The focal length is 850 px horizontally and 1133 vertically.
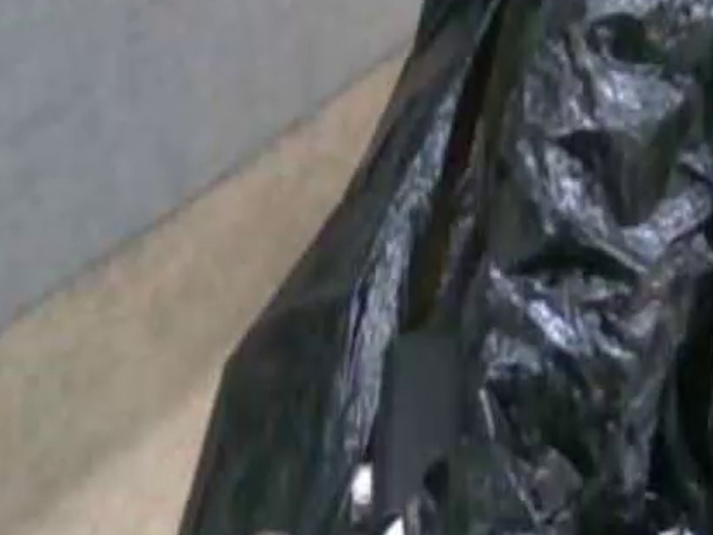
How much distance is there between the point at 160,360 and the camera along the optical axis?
43.7 centimetres

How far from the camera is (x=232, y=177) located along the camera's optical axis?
1.596 feet

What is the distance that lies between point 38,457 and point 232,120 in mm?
158

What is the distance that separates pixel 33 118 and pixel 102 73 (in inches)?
1.26

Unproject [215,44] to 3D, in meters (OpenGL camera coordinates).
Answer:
(-0.067, 0.080, -0.414)

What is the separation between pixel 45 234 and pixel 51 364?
51 millimetres

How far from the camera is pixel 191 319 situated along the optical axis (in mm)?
447

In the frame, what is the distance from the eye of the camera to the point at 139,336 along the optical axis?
0.443 m

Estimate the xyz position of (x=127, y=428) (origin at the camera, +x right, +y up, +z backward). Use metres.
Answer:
(-0.111, -0.059, -0.420)

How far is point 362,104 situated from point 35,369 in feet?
0.698

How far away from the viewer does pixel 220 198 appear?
1.575ft

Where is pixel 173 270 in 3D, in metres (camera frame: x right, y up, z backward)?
(-0.096, -0.002, -0.460)

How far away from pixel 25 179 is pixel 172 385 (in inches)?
3.97

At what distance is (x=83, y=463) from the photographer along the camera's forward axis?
1.352ft

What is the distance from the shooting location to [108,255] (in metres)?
0.460

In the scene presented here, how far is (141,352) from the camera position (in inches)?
17.29

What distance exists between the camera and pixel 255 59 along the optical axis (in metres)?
0.439
